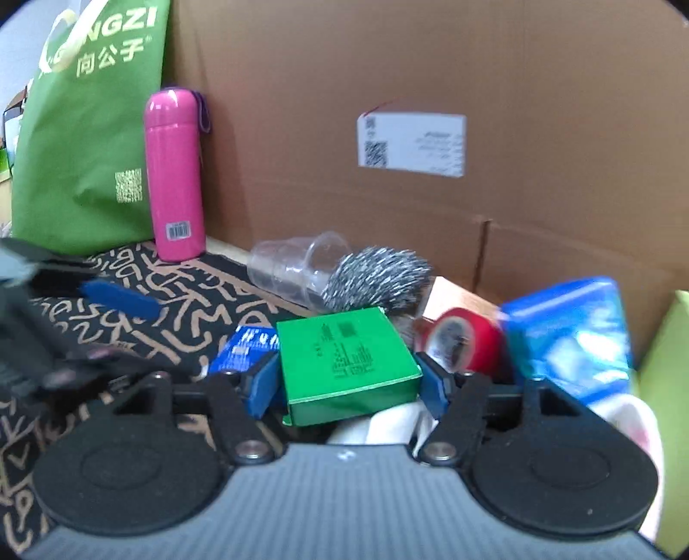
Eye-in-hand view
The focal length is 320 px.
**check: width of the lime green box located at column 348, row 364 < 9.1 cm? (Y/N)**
Y.

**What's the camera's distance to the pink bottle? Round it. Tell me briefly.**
About 27 cm.

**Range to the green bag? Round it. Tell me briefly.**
Roughly 32 cm from the viewpoint.

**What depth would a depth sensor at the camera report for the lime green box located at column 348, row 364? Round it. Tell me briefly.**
12 cm.

